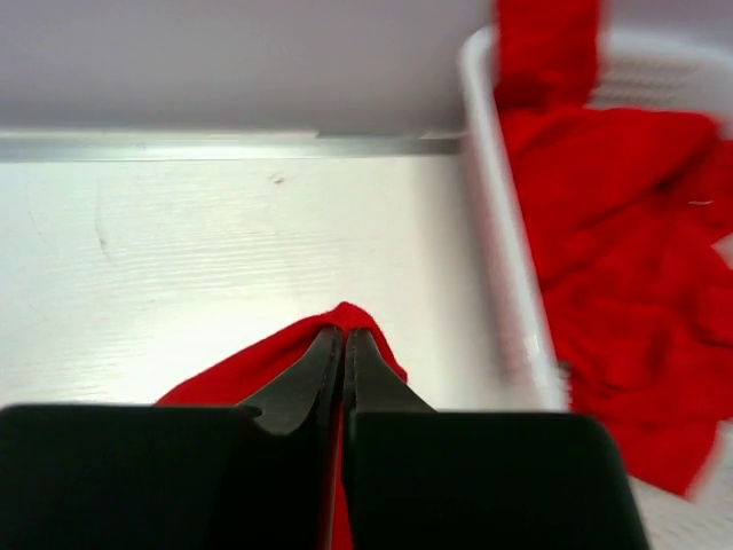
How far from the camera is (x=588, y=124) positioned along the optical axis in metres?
0.293

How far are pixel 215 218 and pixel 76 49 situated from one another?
5.17 inches

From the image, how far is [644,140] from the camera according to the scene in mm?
288

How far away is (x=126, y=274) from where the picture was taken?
0.302 m

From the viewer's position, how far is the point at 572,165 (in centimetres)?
29.1

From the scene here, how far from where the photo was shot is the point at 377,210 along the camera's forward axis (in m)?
0.357

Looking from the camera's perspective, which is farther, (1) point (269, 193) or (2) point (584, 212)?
(1) point (269, 193)

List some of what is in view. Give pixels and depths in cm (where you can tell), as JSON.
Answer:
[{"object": "metal rail", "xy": [229, 146], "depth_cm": 35.1}, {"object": "cloth", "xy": [252, 367]}]

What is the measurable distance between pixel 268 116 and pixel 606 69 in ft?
0.854

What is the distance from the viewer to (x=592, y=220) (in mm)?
295

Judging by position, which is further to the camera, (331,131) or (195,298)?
(331,131)

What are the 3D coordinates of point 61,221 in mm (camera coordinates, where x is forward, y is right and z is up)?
(305, -210, 41)

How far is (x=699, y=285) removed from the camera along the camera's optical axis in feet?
0.988

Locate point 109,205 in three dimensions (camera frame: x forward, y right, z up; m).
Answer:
(0.316, -0.183, 0.054)

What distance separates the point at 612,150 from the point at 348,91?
0.633 feet

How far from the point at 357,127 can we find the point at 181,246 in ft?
0.585

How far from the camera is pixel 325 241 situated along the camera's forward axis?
34.0cm

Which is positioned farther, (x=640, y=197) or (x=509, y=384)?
(x=509, y=384)
